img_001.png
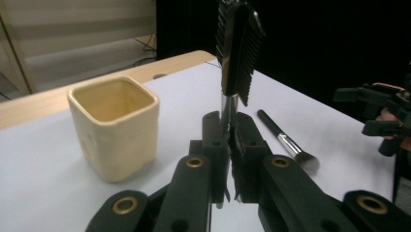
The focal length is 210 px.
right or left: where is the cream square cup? Left
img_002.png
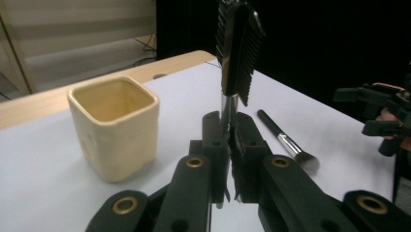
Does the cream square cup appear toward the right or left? Left
